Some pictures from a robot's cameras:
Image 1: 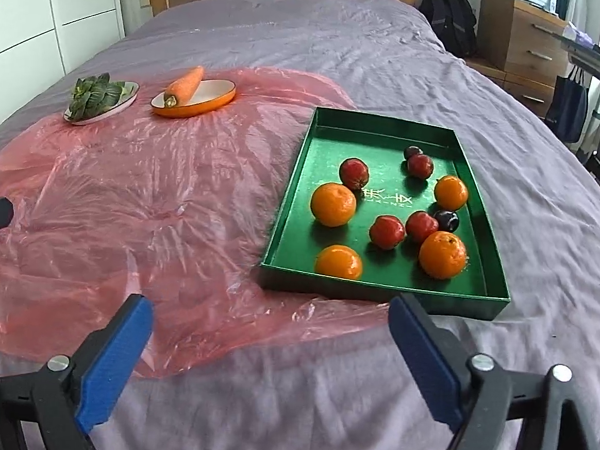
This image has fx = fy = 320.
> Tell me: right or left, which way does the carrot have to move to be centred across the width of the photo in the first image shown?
right
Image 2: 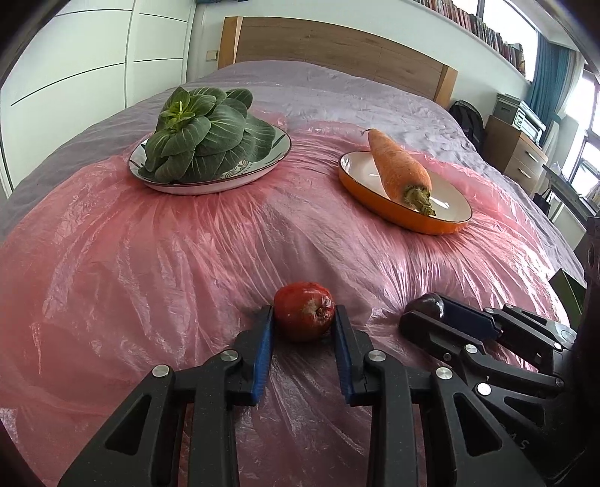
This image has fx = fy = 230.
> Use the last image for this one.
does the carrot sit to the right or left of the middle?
right
